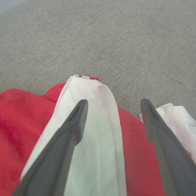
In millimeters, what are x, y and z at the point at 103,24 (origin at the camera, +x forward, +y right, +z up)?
(213, 8, 120)

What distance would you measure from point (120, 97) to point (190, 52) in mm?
141

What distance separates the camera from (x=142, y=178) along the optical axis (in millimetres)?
115

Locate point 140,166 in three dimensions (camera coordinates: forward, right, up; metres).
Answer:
(0.117, 0.038, -0.063)

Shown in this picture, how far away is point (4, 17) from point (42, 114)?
216 millimetres

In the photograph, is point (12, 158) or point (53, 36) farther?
point (53, 36)

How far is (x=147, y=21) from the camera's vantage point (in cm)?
21.3

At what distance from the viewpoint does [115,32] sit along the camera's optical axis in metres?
0.206

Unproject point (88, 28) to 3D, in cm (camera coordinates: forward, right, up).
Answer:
(21.1, -1.4, 11.0)

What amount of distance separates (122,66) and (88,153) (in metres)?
0.122

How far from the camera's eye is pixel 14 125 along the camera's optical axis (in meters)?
0.131

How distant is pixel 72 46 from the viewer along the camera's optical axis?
0.200m

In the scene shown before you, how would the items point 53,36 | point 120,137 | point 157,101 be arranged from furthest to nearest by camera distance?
point 53,36, point 157,101, point 120,137

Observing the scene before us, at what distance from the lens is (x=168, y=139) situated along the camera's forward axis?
0.214ft

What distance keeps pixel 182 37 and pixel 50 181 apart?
0.256 metres

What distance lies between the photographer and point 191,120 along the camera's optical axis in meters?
0.132

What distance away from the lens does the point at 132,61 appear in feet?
0.614

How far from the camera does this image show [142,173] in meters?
0.116

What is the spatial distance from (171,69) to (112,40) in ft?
0.327

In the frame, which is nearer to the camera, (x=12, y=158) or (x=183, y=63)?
(x=12, y=158)

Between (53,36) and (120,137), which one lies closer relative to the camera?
(120,137)

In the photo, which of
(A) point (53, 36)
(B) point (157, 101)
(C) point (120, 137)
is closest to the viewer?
(C) point (120, 137)

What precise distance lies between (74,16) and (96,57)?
0.089m
